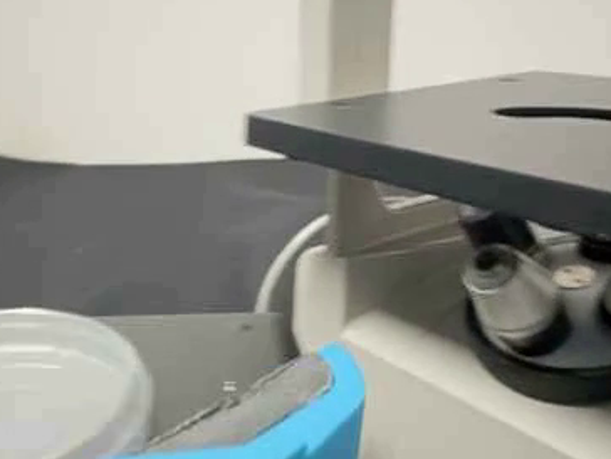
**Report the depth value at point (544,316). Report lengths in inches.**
9.4 inches

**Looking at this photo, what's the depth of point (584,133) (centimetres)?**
23.9 centimetres

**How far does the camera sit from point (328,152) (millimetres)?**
245 millimetres

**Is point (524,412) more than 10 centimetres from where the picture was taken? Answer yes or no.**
Yes

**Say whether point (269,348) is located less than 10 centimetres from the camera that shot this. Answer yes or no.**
No

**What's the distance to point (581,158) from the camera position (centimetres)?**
20.4 centimetres

